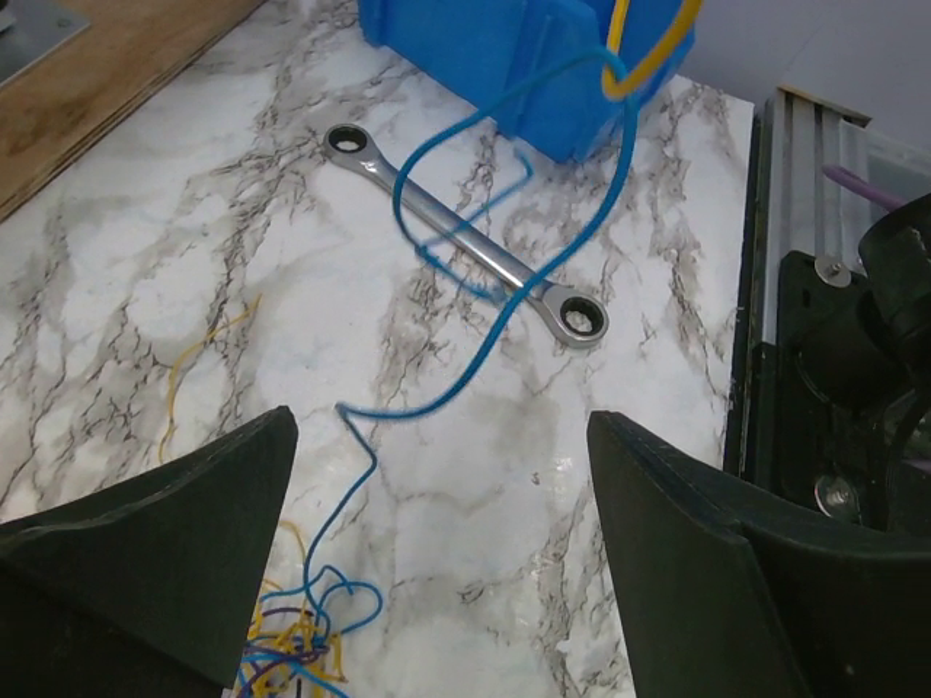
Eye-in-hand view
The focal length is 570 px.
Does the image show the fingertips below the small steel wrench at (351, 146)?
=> yes
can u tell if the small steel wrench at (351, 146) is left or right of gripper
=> left
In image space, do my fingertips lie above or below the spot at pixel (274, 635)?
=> above
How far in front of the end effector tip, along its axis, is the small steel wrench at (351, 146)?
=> 28.8 centimetres
